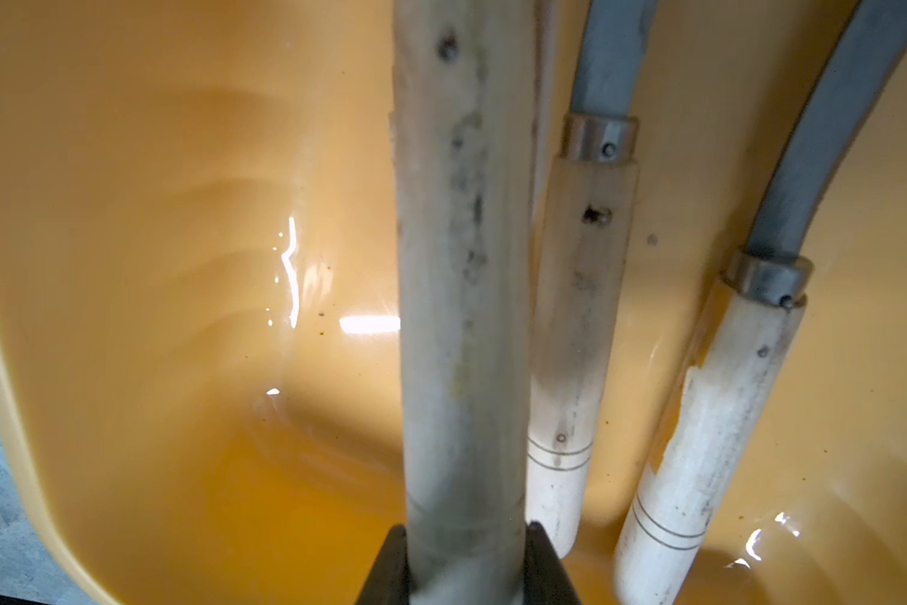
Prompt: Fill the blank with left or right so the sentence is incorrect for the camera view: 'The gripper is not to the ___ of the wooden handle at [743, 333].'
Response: left

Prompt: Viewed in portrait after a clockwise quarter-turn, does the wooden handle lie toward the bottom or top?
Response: bottom

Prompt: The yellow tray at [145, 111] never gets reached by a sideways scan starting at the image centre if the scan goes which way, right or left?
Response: right

